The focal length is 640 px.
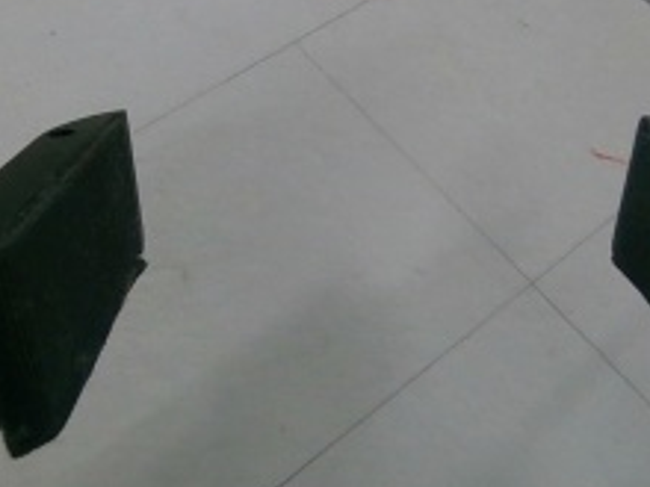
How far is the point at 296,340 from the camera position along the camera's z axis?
138 millimetres

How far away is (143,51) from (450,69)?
0.09m

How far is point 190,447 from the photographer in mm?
129

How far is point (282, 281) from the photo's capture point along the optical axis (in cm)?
14.4

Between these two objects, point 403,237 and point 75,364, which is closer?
point 75,364

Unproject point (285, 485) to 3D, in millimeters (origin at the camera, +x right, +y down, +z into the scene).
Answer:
(-8, 46, 125)

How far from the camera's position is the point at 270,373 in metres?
0.14

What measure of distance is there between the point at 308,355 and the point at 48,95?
10.0 centimetres

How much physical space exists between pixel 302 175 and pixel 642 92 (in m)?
0.09

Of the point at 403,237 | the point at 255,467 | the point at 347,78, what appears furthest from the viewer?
the point at 347,78

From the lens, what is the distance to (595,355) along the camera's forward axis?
135 millimetres

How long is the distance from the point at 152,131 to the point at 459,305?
88 mm

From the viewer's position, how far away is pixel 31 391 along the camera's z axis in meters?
0.07

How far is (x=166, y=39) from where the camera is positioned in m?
0.18

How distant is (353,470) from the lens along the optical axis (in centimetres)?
12.6

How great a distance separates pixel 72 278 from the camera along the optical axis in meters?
0.08

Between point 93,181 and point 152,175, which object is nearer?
point 93,181

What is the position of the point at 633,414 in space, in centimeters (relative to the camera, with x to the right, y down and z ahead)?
(6.2, 3.5, 13.0)

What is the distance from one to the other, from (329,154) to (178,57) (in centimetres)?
5.3

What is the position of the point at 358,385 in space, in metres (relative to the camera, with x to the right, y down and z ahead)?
(0.007, 0.029, 0.133)

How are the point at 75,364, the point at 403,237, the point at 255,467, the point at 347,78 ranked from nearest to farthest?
the point at 75,364 → the point at 255,467 → the point at 403,237 → the point at 347,78

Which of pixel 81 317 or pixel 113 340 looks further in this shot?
pixel 113 340

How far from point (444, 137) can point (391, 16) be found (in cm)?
4.4
